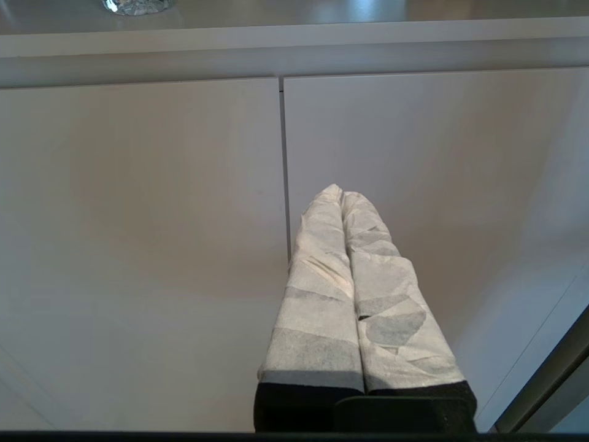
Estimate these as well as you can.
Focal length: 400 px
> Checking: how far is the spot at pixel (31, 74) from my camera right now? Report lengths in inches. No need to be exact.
Roughly 14 inches from the viewpoint.
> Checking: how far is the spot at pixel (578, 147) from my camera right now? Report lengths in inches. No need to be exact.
Roughly 18 inches from the viewpoint.
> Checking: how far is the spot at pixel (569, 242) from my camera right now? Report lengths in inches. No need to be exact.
Roughly 22 inches from the viewpoint.
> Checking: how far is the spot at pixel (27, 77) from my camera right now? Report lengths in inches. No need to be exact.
Roughly 14 inches from the viewpoint.
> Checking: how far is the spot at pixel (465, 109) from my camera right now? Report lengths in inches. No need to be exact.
Roughly 15 inches from the viewpoint.
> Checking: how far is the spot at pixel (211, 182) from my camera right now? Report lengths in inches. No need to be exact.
Roughly 17 inches from the viewpoint.
